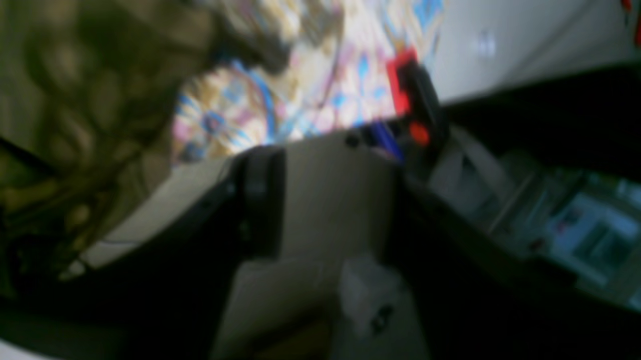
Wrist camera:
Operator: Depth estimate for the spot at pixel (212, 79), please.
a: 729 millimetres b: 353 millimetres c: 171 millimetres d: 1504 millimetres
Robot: c
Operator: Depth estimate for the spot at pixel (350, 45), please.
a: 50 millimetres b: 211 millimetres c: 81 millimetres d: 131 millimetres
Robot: b
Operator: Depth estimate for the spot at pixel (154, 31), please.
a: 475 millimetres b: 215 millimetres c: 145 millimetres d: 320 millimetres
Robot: c
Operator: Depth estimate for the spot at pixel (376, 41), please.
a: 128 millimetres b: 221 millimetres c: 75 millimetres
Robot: b
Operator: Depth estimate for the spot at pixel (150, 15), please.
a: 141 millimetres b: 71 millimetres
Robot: a
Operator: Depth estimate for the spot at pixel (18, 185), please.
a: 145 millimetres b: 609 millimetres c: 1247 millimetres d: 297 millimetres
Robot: a
